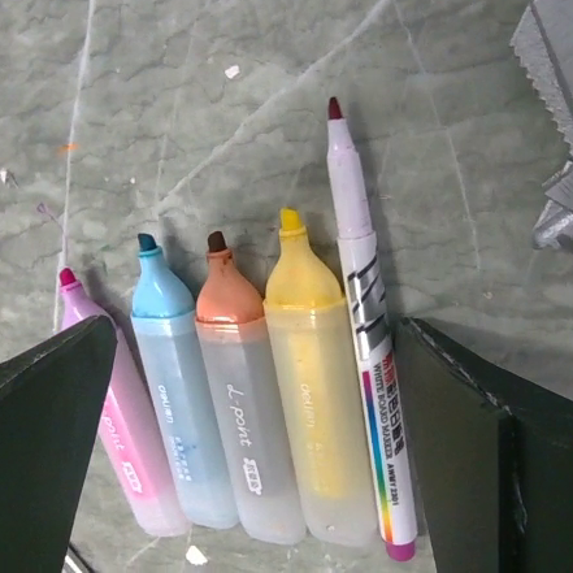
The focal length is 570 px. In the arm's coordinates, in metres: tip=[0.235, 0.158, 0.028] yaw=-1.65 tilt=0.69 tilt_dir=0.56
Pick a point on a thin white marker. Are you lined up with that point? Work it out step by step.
Thin white marker: pixel (364, 328)
Going straight down, the gripper lands at: (268, 319)
Gap right in the image ≈ 0.025 m
Gap up in the image ≈ 0.001 m
Image right, in the arm's axes = (cos(yaw), sin(yaw)) = (cos(-1.65), sin(-1.65)) = (-0.079, -0.997)
Image up, in the arm's axes = (-sin(yaw), cos(yaw)) = (0.997, -0.079)
Move = gap right * image right + gap up * image up = 0.025 * (-0.079, -0.997) + 0.001 * (0.997, -0.079) = (-0.001, -0.025) m
Goal = tip + move = (0.235, 0.158) + (-0.001, -0.025) = (0.234, 0.133) m
Length of the move = sqrt((-0.001)^2 + (-0.025)^2) = 0.025 m
Lined up (within 0.02 m)? 0.025 >= 0.02, so no
